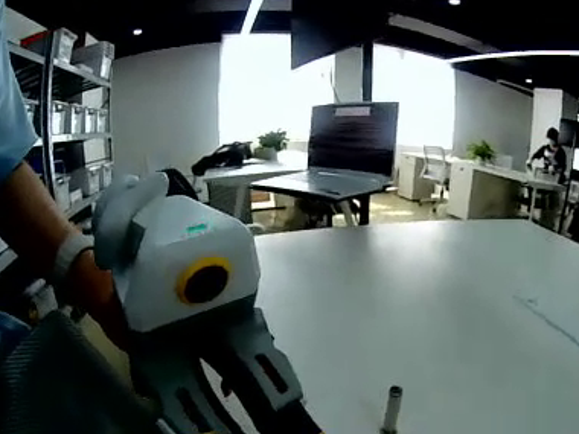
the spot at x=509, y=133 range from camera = 4.666 metres
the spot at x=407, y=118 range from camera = 4.419 metres
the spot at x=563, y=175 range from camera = 2.951 metres
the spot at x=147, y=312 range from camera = 0.119 metres
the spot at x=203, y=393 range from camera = 0.135 metres
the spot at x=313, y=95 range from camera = 4.223 metres
